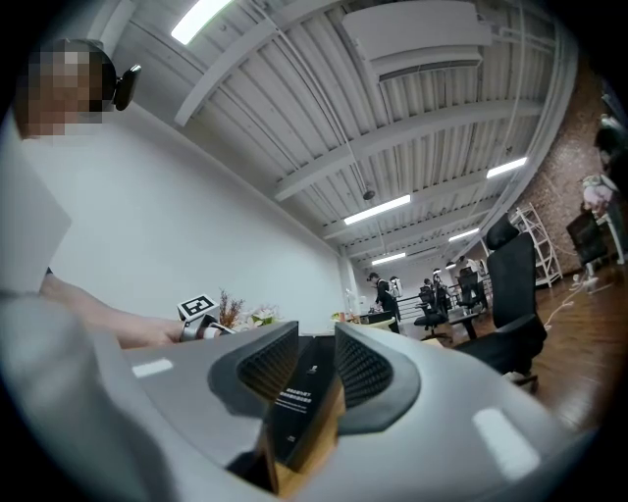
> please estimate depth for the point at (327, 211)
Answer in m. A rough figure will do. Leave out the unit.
3.16
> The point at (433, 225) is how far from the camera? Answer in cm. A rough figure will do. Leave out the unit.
351
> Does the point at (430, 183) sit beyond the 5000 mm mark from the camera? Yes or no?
no
